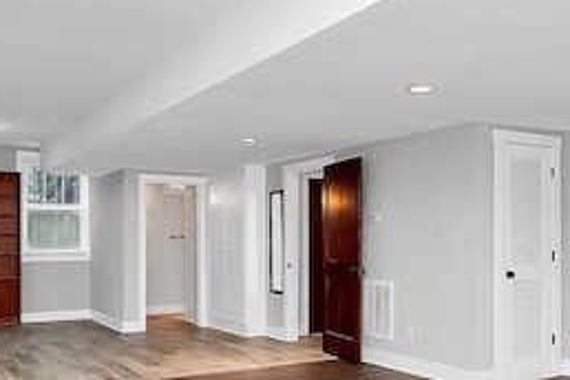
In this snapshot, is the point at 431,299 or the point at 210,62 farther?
the point at 431,299

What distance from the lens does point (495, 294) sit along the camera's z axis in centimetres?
549

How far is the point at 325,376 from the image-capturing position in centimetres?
606

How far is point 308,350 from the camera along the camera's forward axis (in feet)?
24.9

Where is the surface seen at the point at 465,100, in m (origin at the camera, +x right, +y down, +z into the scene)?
(1.23, -0.60, 4.74)

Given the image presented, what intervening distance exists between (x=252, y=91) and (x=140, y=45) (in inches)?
35.7

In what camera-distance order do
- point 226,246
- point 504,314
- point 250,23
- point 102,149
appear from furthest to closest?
point 226,246 → point 102,149 → point 504,314 → point 250,23

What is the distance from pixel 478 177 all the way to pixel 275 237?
3.88 metres

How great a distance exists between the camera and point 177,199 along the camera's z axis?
11.9 metres

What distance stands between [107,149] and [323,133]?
8.21 feet

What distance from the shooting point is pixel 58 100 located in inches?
271

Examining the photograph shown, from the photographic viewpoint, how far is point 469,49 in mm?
3509

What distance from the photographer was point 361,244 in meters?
6.77

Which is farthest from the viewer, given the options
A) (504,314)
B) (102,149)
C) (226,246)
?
(226,246)

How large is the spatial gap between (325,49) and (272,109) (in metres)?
1.62

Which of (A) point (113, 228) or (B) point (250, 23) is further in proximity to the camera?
(A) point (113, 228)

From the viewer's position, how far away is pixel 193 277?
34.3ft

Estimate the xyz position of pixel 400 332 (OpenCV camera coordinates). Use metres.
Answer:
(1.06, 1.30, 6.28)

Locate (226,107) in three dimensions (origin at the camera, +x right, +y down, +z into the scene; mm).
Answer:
(-388, -564, 5071)

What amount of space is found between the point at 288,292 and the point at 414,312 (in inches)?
99.1

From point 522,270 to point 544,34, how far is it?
2.91 metres

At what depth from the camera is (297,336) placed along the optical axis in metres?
8.40

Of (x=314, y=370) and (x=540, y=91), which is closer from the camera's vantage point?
(x=540, y=91)
